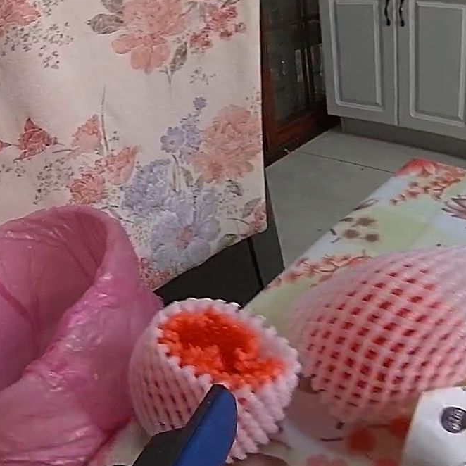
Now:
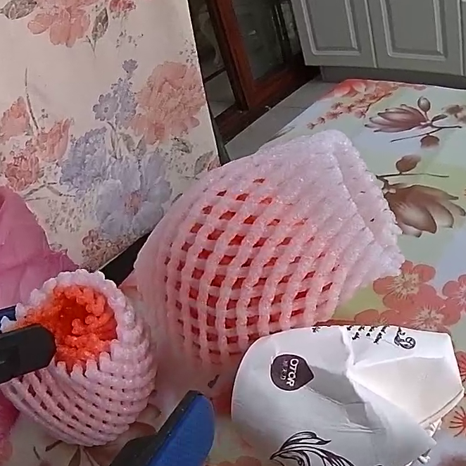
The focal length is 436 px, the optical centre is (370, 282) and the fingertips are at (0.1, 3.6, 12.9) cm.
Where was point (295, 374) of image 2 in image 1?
[459, 421]
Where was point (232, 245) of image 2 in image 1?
[398, 316]
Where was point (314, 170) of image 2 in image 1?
out of view
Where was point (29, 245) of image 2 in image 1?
[133, 278]
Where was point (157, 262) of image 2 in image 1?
[316, 319]
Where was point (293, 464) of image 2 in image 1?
out of view
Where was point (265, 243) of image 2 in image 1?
[425, 320]
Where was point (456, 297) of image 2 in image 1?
out of view
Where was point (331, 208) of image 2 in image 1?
out of view
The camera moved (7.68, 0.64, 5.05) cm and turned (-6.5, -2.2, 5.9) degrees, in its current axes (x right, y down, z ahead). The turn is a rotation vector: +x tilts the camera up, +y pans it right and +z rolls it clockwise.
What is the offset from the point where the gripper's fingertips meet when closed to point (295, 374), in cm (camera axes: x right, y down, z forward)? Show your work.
Match in image 1: (459, 421)
Lens distortion: small
Without the rotation = (459, 421) rotated by (6.5, 2.2, -5.9) degrees = (485, 359)
Shift in x = 485 - 295 = 190 px
Pixels from centre = 485 - 370 = 115 px
Depth = (focal length * move right - pixels from centre * move ahead) / shift = (436 * 7.68 - 115 * 5.05) / 190 = (3348.48 - 580.75) / 190 = 2767.73 / 190 = 14.6 cm
Right of the camera = (x - centre x) * depth / focal length = (295 - 370) * 14.6 / 436 = -2.5 cm
Down from the camera = (y - centre y) * depth / focal length = (374 - 282) * 14.6 / 436 = 3.1 cm
From the fingertips = (right, down, depth) - fingertips = (-2.5, 3.1, 14.6) - (0.1, 3.6, 12.9) = (-2.6, -0.5, 1.7) cm
If I closed now, would that point be between the fingertips? no
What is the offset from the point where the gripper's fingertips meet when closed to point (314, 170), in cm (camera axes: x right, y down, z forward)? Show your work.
Match in image 1: out of view, so can't triangulate
Depth by eye: about 13.8 cm
Right of the camera = (x - centre x) * depth / focal length = (314 - 370) * 13.8 / 436 = -1.8 cm
Down from the camera = (y - centre y) * depth / focal length = (170 - 282) * 13.8 / 436 = -3.5 cm
From the fingertips = (right, down, depth) - fingertips = (-1.8, -3.5, 13.8) - (0.1, 3.6, 12.9) = (-1.9, -7.1, 0.9) cm
If I closed now, would that point be between the fingertips? no
